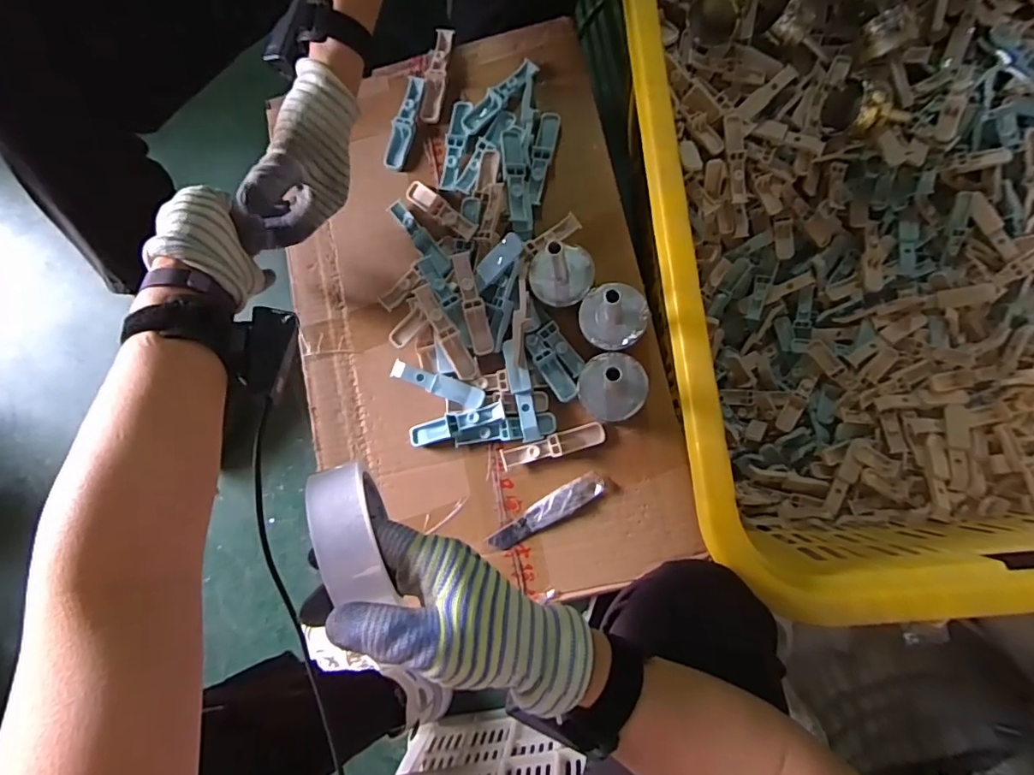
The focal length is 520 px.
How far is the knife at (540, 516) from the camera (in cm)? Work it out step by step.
Opposite edges: (489, 545), (605, 479)
Physical size parallel to the image plane ~ 12.3 cm
Apparent size = sqrt((605 - 489)**2 + (545 - 479)**2) = 133 px
Depth = focal length * physical size / apparent size = 520 * 12.3 / 133 = 48.1 cm
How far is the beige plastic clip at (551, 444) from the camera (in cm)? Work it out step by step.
Opposite edges: (500, 462), (605, 431)
Physical size parallel to the image plane ~ 10.1 cm
Apparent size = sqrt((605 - 500)**2 + (462 - 431)**2) = 109 px
Depth = focal length * physical size / apparent size = 520 * 10.1 / 109 = 48.2 cm
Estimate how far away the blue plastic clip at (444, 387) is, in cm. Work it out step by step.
Opposite edges: (392, 365), (483, 402)
Physical size parallel to the image plane ~ 9.4 cm
Apparent size = sqrt((483 - 392)**2 + (402 - 365)**2) = 98 px
Depth = focal length * physical size / apparent size = 520 * 9.4 / 98 = 49.9 cm
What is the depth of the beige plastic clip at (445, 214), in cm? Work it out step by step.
Opposite edges: (409, 186), (472, 237)
Physical size parallel to the image plane ~ 8.0 cm
Apparent size = sqrt((472 - 409)**2 + (237 - 186)**2) = 81 px
Depth = focal length * physical size / apparent size = 520 * 8.0 / 81 = 51.4 cm
